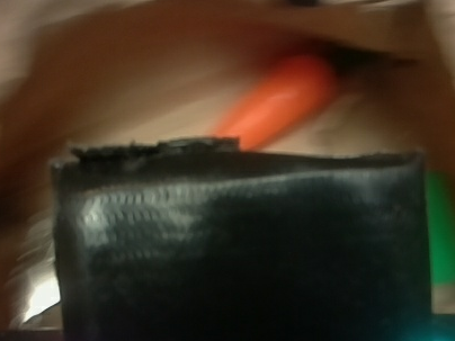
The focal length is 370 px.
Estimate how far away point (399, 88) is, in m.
0.20
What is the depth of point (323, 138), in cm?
21.1
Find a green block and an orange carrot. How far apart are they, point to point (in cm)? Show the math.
Green block: pixel (446, 239), depth ≈ 19.9 cm
Orange carrot: pixel (275, 104), depth ≈ 19.1 cm
Gap in the image plane ≈ 11.8 cm
Depth gap = 19.9 − 19.1 = 0.8 cm
Total distance = √(gap in the image plane² + depth gap²) = √(11.8² + 0.8²) = 11.8 cm
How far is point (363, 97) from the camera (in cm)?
20.6
